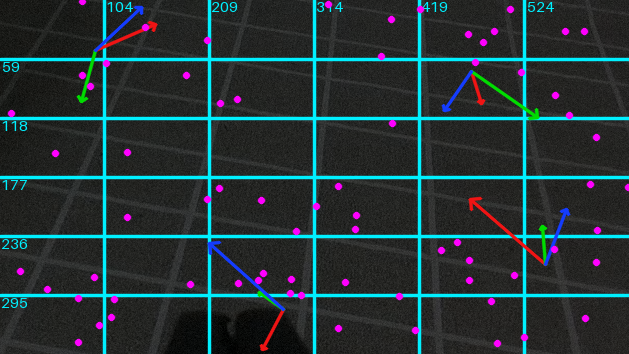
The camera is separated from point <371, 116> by 46.5cm.
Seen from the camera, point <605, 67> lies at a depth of 55.2cm.
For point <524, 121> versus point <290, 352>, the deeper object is point <524, 121>.
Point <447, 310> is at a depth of 36.4cm.
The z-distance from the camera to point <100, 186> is 38.1cm.
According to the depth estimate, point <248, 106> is 45.1cm from the camera.
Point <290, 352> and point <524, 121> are 40.3cm apart.
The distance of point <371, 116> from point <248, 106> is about 6.1cm.
